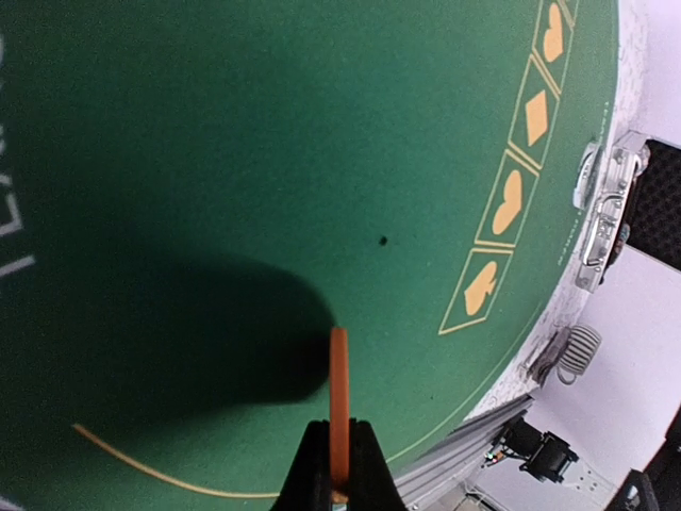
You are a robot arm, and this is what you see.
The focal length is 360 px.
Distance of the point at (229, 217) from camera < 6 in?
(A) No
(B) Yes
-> B
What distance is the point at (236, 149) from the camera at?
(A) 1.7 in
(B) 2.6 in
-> B
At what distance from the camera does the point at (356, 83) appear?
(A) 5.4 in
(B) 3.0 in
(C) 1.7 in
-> B
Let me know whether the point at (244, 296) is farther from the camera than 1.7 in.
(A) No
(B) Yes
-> B
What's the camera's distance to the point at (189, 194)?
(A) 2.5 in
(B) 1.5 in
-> A
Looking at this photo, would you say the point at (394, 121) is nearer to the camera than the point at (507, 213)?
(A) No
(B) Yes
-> B
